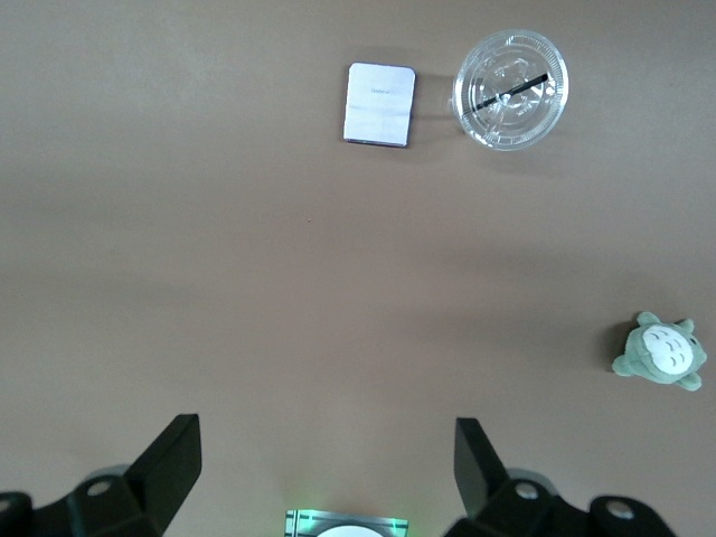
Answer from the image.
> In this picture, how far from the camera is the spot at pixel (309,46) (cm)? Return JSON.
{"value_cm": 49.7}
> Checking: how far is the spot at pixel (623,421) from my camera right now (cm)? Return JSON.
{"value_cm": 63.5}
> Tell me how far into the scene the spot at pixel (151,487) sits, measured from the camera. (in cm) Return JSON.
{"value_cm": 11.5}
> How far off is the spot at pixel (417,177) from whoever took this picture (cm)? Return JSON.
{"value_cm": 53.8}
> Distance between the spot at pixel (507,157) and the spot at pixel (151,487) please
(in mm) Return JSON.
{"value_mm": 516}
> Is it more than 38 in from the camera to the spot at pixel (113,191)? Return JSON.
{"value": false}
